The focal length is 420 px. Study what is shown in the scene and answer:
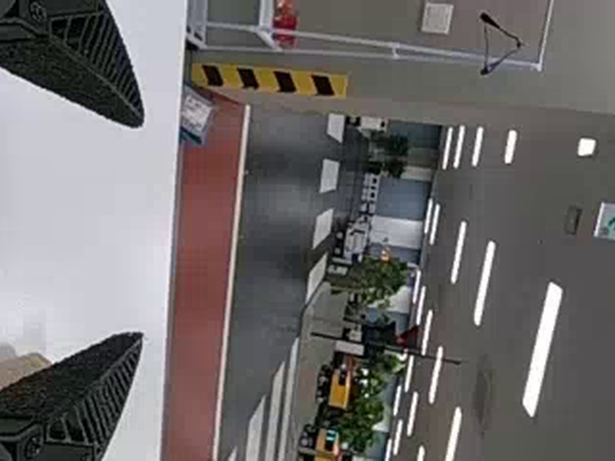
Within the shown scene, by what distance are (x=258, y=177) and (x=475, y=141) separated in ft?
20.834

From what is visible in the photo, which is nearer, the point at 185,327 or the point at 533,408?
the point at 185,327

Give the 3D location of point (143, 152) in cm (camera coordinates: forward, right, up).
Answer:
(43.7, -17.3, 8.2)

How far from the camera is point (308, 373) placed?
7804 mm

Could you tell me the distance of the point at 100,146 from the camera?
1.232 ft

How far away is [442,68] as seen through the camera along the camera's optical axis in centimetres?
185.8

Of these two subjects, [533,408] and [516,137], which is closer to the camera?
[533,408]

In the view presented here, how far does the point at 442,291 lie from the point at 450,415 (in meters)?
3.132

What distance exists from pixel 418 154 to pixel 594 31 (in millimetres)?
10862

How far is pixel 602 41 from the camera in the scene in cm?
171.5

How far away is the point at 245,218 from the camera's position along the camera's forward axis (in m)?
3.428

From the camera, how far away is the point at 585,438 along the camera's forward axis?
2.914 meters

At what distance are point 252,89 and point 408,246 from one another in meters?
11.151

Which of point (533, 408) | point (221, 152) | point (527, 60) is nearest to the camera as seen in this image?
point (527, 60)

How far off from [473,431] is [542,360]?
227.5 cm

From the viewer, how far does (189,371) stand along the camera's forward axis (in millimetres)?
3005

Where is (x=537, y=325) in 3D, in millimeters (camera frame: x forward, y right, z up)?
(4078, 2264, -938)

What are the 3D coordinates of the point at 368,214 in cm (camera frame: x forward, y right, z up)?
(1274.4, 184.9, 50.1)

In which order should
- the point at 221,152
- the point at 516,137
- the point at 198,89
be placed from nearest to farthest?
the point at 198,89, the point at 221,152, the point at 516,137

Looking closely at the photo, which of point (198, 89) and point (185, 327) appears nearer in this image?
point (198, 89)

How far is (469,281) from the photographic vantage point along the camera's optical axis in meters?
7.213

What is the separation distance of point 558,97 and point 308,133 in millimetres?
3669

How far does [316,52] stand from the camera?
1873mm
